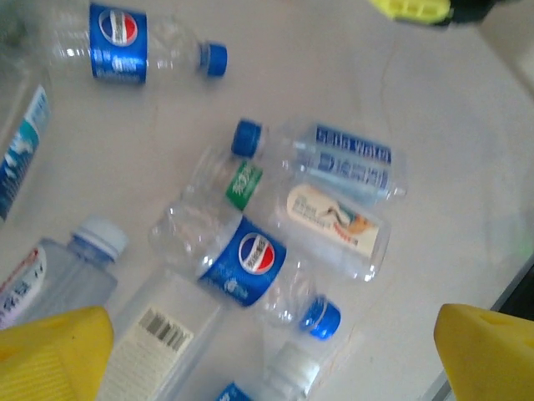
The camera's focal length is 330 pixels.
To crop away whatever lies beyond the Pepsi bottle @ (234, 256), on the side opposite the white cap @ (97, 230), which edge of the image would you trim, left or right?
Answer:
Right
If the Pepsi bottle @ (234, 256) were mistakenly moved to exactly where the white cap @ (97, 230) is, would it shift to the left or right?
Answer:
Left
